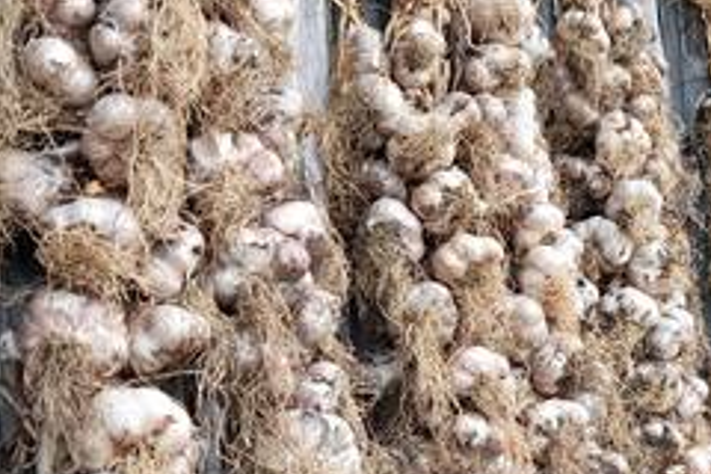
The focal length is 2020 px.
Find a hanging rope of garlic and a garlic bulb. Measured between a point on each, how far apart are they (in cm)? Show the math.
Hanging rope of garlic: pixel (659, 362), depth ≈ 136.4 cm
Garlic bulb: pixel (134, 428), depth ≈ 93.2 cm
Offset in the image plane ≈ 27.3 cm
Depth offset = 136.4 − 93.2 = 43.2 cm
Total distance = √(offset in the image plane² + depth offset²) = √(27.3² + 43.2²) = 51.1 cm
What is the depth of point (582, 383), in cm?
124.8
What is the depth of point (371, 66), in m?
1.164
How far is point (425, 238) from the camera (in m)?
1.157
